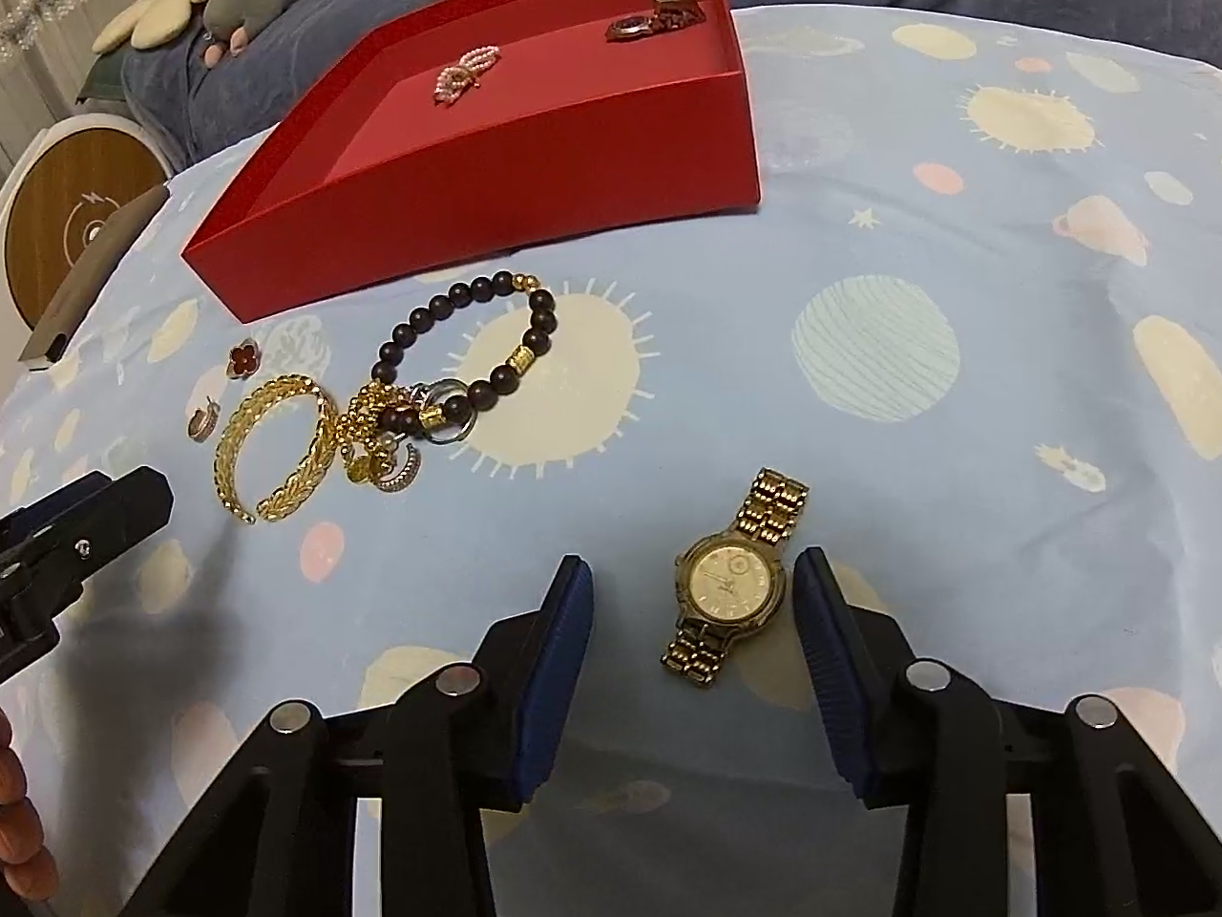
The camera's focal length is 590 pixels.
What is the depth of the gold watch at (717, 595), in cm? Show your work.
True size ≈ 4.6 cm
Opposite edges: (664, 654), (806, 497)
Size in pixels = √((806 - 664)² + (654 - 497)²) = 212 px
Depth = focal length × true size / size in pixels = 590 × 4.6 / 212 = 12.8 cm
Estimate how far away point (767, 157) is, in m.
0.205
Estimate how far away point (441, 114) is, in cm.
28.4
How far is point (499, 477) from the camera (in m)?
0.151
